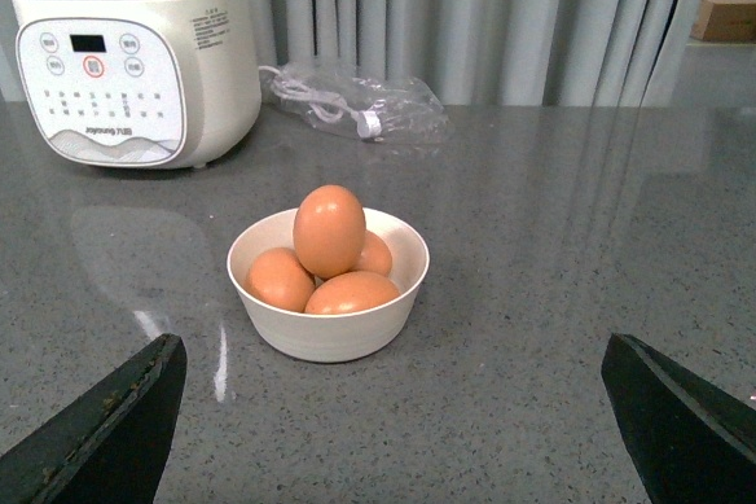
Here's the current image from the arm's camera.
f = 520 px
How far to the left or right of where the gripper is pointing is the bowl at [351, 336]? Left by 0.4 cm.
From the wrist camera view, how far is the egg at [329, 226] from the fingertips? 18.8 cm.
How far in front of the end effector tip, along its axis, is the bowl at [351, 336]? 13.6 cm.
